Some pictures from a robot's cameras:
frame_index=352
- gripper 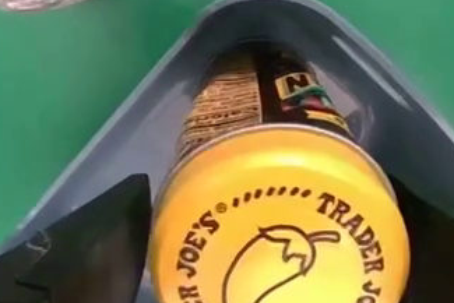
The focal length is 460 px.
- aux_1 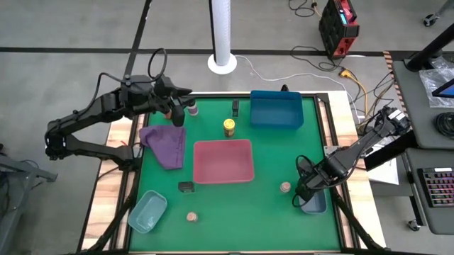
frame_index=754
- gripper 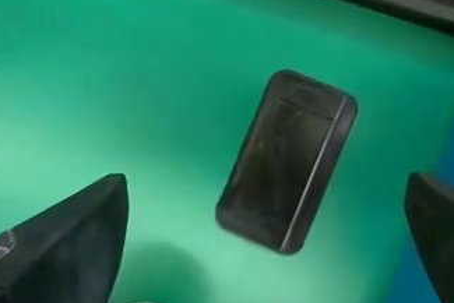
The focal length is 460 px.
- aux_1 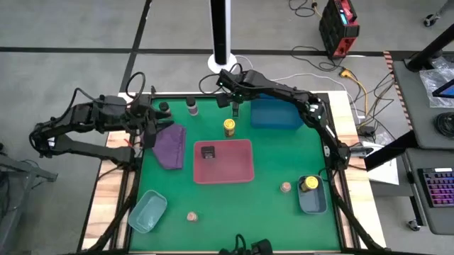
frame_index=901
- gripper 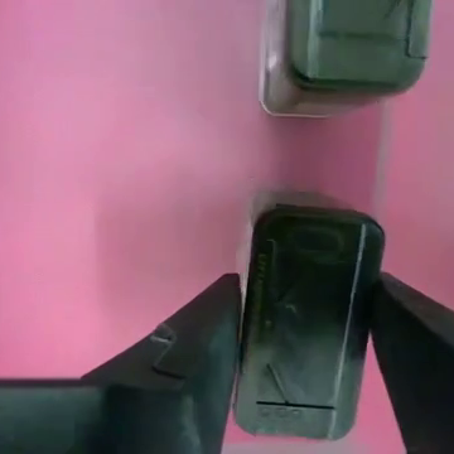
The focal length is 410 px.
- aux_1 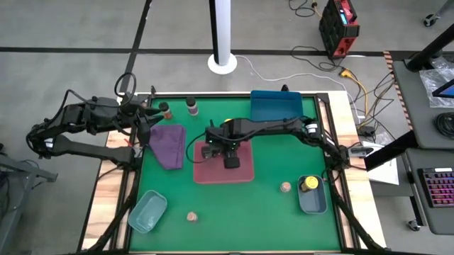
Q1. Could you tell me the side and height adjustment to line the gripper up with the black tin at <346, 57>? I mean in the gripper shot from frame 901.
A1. Getting the TCP in line with the black tin at <346, 57> takes 5 millimeters right and 58 millimeters up.

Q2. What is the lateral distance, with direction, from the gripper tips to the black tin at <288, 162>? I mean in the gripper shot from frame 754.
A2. The lateral shift required before the jaws line up with the black tin at <288, 162> is 7 millimeters right.

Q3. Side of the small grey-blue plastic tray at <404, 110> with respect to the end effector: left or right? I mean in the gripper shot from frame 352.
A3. Measured against the claw, the small grey-blue plastic tray at <404, 110> lies right.

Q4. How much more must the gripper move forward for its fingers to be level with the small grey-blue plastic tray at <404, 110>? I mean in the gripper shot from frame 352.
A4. Ignoring sideways offset, the small grey-blue plastic tray at <404, 110> is ahead of the fingertips along the gripper's axis by 48 millimeters.

